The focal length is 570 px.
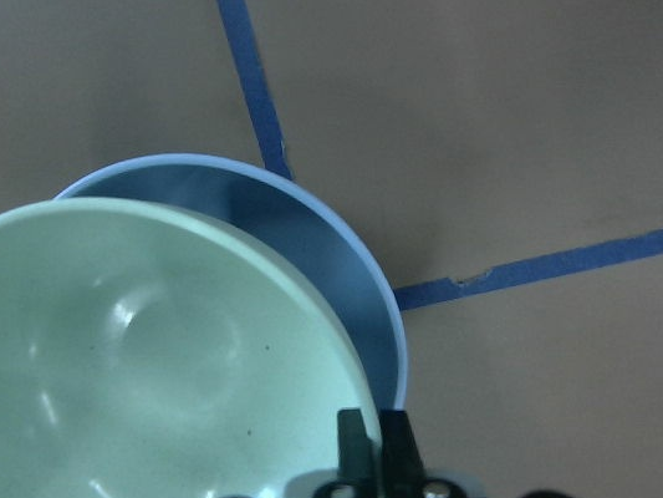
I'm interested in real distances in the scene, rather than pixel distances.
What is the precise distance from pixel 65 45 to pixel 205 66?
0.055 meters

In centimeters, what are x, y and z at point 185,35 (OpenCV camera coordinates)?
(-5.4, -7.9, 21.1)

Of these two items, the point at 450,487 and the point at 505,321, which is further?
the point at 505,321

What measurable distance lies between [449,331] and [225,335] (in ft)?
0.307

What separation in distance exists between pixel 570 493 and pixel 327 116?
19.2 centimetres

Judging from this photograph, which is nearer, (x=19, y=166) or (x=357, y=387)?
(x=357, y=387)

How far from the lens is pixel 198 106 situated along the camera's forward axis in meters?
0.218

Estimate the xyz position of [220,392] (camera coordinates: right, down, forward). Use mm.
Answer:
(-38, 50, 200)

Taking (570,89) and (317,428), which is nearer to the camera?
(317,428)

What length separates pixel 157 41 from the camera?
0.213m

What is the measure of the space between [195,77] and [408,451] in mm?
154

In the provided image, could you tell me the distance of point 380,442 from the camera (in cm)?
14.3

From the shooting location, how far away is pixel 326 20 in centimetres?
20.5

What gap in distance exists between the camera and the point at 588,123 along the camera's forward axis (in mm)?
208

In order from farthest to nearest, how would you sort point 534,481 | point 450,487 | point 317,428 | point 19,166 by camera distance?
point 534,481 → point 19,166 → point 317,428 → point 450,487

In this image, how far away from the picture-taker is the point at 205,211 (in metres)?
0.219

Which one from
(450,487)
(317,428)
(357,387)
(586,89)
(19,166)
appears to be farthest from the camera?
(19,166)

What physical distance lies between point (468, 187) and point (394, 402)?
0.089m

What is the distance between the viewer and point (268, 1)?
0.205 metres

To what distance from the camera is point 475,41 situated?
0.203m

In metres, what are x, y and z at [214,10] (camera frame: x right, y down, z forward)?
(-0.043, -0.087, 0.208)

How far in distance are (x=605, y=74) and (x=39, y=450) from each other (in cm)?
23.1

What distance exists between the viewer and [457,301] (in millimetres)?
232
